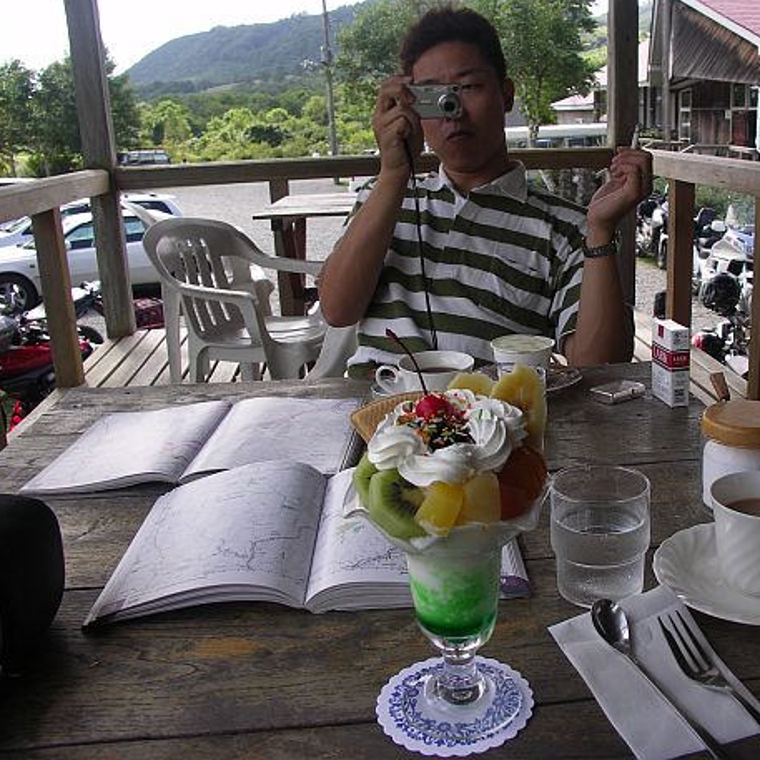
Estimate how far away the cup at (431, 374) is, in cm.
97.3
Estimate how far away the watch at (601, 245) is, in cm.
127.8
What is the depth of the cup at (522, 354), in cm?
111.6
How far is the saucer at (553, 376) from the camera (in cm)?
112.3
